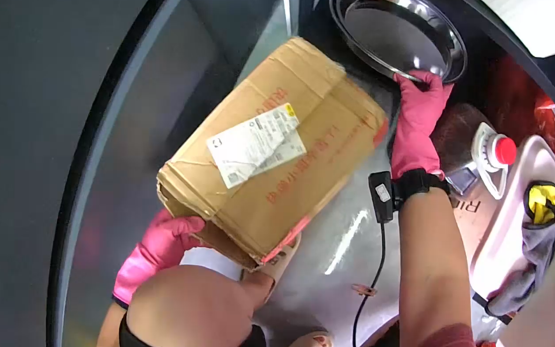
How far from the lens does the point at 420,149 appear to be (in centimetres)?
33.5

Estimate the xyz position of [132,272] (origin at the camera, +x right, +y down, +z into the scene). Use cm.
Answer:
(-20.4, 14.3, 32.9)

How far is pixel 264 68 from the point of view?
37.1cm

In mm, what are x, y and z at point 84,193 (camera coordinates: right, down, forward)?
(-203, 21, 234)

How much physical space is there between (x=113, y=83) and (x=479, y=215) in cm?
56.9

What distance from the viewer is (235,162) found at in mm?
375

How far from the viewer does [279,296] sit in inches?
24.77

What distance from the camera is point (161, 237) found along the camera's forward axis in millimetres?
340

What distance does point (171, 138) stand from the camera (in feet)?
1.204

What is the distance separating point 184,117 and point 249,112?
0.093m

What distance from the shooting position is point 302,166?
1.281ft

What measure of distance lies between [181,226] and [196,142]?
0.394ft

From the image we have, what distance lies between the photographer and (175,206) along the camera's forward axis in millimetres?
376

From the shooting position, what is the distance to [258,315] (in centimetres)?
63.3

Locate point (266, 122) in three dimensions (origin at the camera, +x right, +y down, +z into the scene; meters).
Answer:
(-0.015, -0.071, 0.375)

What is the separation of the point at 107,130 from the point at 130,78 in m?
0.058
